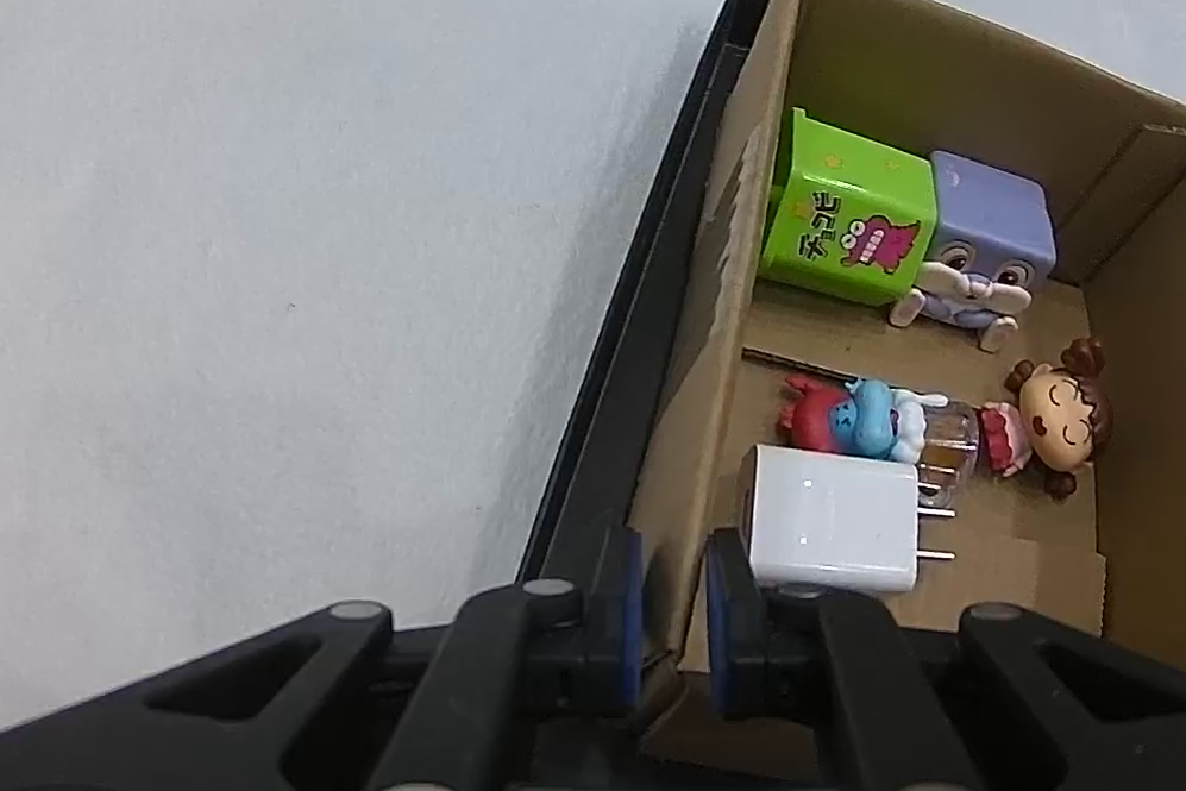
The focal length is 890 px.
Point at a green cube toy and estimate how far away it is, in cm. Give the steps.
Pixel: (853, 207)
Opposite edges: (826, 294), (868, 139)
Span in pixels = √((868 − 826)² + (294 − 139)²) = 161 px
Real span ≈ 4.7 cm
Distance from the camera = focal length × real span / span in pixels = 890 × 4.7 / 161 = 26.0 cm
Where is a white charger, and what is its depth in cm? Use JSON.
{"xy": [827, 519], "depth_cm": 21.2}
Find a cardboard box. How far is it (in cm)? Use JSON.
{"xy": [1184, 551], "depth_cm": 21.2}
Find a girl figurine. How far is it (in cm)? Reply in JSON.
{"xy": [1058, 416], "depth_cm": 24.1}
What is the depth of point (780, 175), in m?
0.242
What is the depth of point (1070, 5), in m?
0.417
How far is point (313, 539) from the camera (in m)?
0.222
